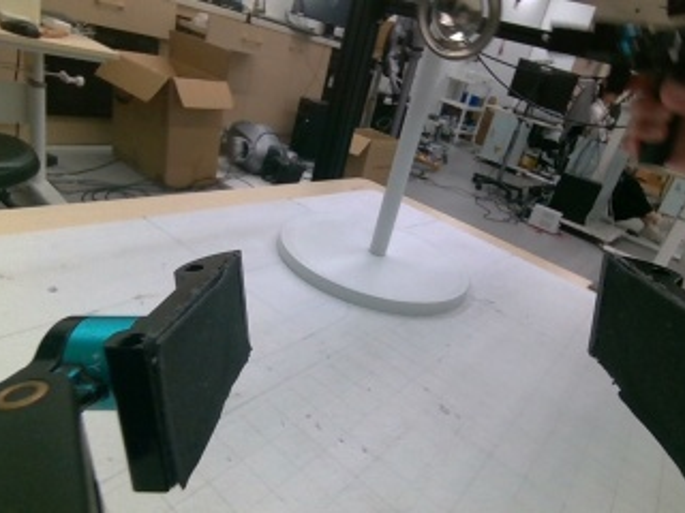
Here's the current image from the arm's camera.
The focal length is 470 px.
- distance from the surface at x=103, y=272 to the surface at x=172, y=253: 6.2 cm
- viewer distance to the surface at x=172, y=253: 42.2 cm
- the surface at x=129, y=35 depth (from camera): 247.6 cm
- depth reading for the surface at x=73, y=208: 45.6 cm
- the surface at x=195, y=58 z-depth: 242.8 cm
